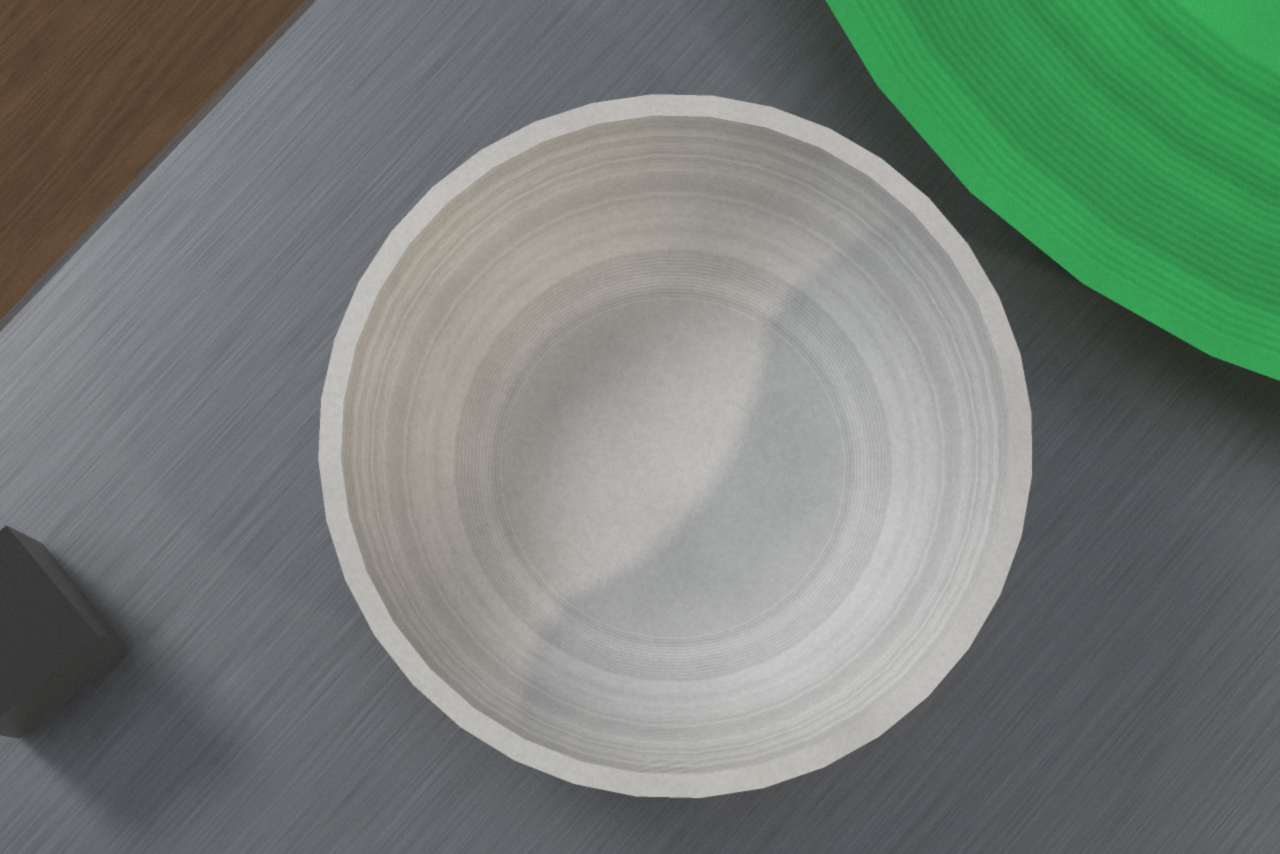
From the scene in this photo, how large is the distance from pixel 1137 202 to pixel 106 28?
3.512 ft

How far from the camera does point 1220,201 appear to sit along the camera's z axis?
0.333m

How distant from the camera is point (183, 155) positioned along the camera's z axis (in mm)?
348

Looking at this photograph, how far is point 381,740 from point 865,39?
0.120m

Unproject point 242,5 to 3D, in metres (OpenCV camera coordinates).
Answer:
(-0.222, -0.236, 1.319)

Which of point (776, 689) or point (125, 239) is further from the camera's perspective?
point (125, 239)

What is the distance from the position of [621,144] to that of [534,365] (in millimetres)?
35

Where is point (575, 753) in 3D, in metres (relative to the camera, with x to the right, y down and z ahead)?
(-0.008, 0.043, 0.307)

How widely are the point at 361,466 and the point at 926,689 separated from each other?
0.265ft

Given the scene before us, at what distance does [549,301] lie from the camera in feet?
1.107

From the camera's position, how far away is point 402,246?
0.316 metres

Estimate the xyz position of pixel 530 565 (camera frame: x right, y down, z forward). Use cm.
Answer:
(-1.5, 2.0, 33.3)

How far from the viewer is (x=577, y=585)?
333 mm

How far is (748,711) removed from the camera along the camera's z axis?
32.0 cm

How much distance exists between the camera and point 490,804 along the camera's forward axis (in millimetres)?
332

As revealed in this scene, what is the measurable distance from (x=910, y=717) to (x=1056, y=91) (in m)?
0.091

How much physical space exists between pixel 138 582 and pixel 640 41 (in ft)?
0.355

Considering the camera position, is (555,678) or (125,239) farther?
(125,239)

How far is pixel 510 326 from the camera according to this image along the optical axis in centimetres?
33.6

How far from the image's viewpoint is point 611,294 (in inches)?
13.35
